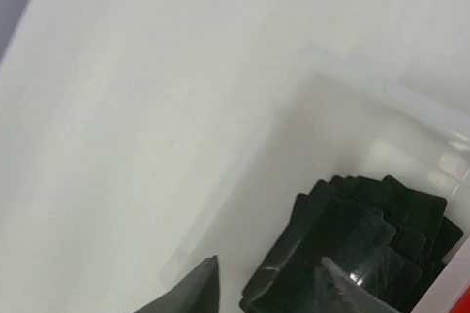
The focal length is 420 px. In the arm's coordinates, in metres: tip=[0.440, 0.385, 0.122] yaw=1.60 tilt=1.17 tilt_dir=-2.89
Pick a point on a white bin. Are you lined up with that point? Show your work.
White bin: pixel (365, 130)
Going straight down, the gripper lands at: (357, 286)
Error right in the picture ~ 0.013 m
Error up in the picture ~ 0.093 m
Picture right, in the arm's axes = (cos(yaw), sin(yaw)) = (cos(1.60), sin(1.60)) = (-0.029, 1.000)
Picture up, in the arm's axes = (-sin(yaw), cos(yaw)) = (-1.000, -0.029)
Move = error right * picture right + error up * picture up = 0.013 * (-0.029, 1.000) + 0.093 * (-1.000, -0.029) = (-0.093, 0.010) m
Target = tip + move = (0.440, 0.385) + (-0.093, 0.010) = (0.347, 0.395) m
Distance to move = sqrt((-0.093)**2 + 0.010**2) = 0.094 m
Lined up (within 0.02 m)? 0.094 >= 0.02, so no
